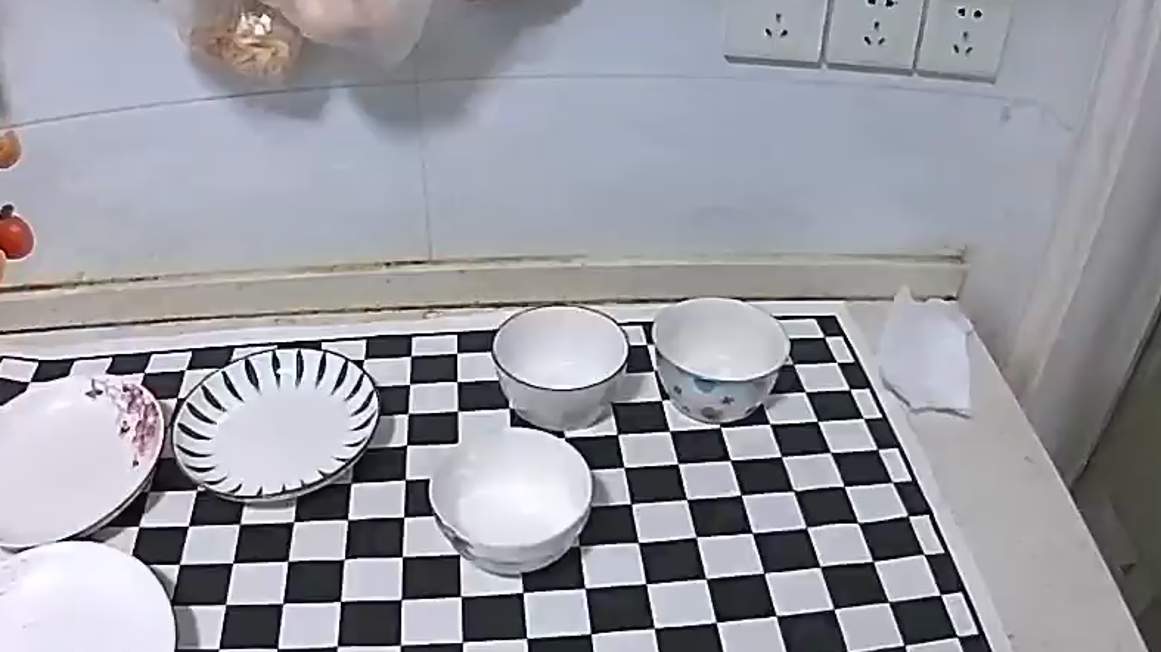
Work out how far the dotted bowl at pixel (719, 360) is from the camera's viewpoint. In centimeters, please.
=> 73.7
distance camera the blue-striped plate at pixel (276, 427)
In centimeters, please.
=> 73.2
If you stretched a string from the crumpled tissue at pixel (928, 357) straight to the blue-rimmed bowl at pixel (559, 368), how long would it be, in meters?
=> 0.332
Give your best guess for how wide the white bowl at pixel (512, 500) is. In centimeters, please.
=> 10.8
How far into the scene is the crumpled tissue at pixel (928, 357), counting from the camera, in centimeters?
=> 77.0
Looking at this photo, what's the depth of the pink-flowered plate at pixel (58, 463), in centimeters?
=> 69.2
